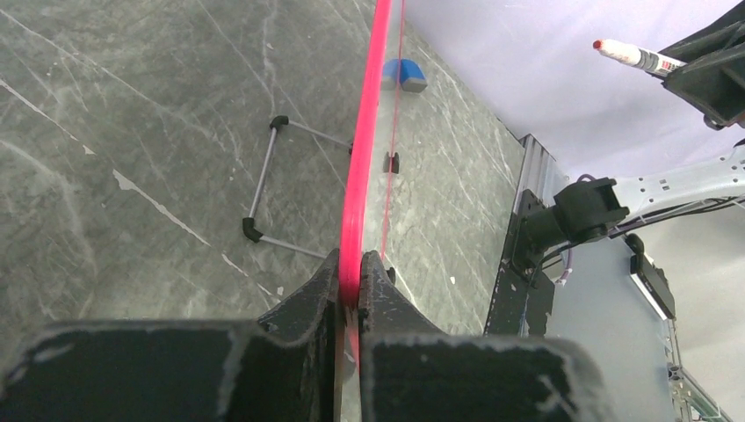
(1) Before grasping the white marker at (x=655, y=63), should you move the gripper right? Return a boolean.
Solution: true
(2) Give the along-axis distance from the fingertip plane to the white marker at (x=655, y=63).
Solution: 12.4 centimetres
